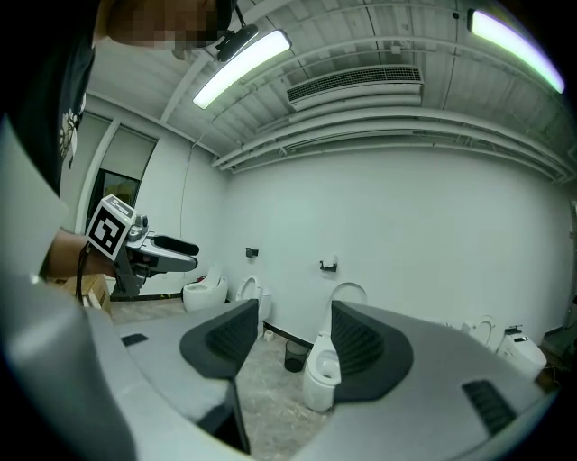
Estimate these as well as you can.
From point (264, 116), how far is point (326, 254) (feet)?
Going straight from point (264, 116) to point (326, 254) covers 6.9 ft.
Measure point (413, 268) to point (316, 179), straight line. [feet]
Measured in 3D, the distance from point (413, 268) to point (316, 179) is 4.9 ft.
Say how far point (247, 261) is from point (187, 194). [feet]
A string stretched from point (247, 261) to point (187, 194) would measure 5.5 ft.
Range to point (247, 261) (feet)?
The camera is separated from point (247, 261) by 7.0 ft.
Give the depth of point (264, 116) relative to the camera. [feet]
From the viewpoint of this photo, point (264, 116) is 5.3 ft away.
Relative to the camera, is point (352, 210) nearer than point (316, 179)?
Yes
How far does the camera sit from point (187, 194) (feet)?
Looking through the camera, point (187, 194) is about 7.0 ft away.
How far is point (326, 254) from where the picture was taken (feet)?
Point (326, 254) appears at a camera distance of 4.9 ft.
